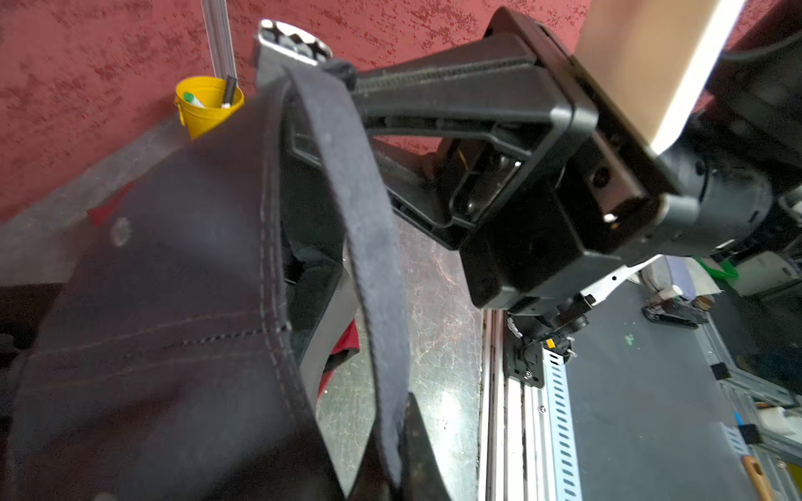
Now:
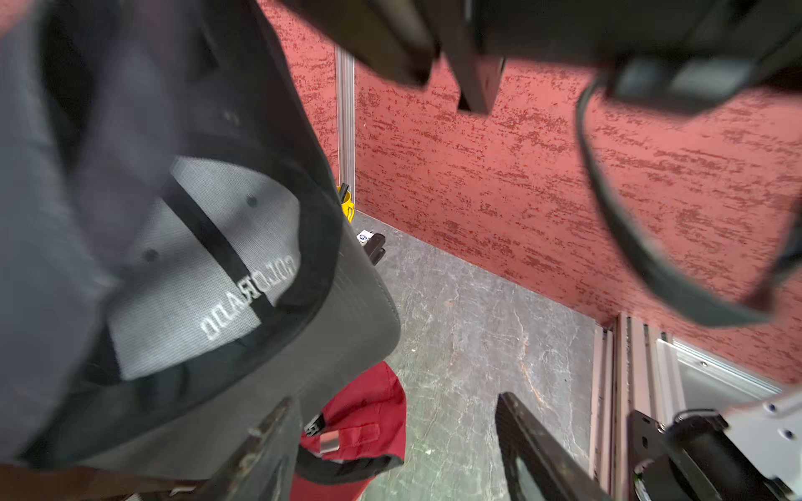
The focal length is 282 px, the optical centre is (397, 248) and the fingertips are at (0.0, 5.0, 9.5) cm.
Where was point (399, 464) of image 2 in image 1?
[356, 353]
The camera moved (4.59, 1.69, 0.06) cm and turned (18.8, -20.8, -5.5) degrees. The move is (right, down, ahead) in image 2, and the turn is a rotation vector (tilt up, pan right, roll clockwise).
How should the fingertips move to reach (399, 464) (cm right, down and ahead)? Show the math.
Match in image 1: (356, 353)
Lens distortion: small
Without the rotation = (356, 353) rotated by (-18.8, 20.8, 5.5) degrees = (445, 480)
Parallax in x = 445 - 399 = 46 px
Pixels from centre = 445 - 397 = 48 px
Depth = (focal length * move right - pixels from centre * move ahead) / parallax = (282 * 4.59 - 48 * 0.06) / 46 = (1294.38 - 2.88) / 46 = 1291.5 / 46 = 28.1 cm
Right of the camera ≈ 0.2 cm
Down from the camera ≈ 20.2 cm
From the fingertips = (right, down, depth) - fingertips = (0.2, 20.2, 28.1) - (0.0, 5.0, 9.5) = (0.2, 15.2, 18.6) cm
Between the fingers? no
